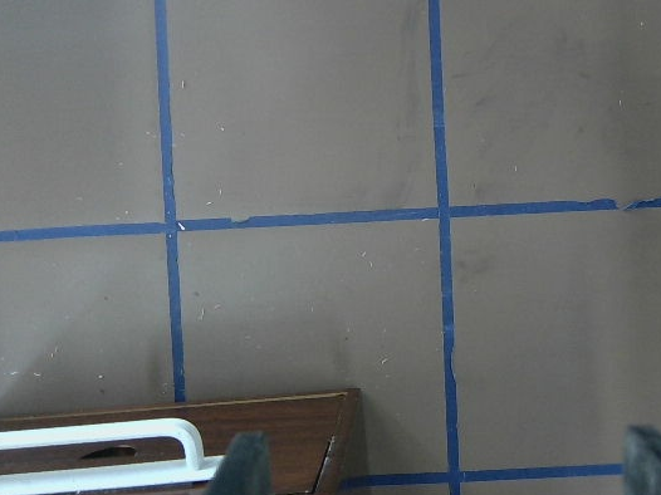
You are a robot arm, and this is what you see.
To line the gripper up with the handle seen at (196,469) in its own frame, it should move 5.8 in left and 4.8 in down.
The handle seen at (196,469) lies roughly 11.2 in from the fingertips.
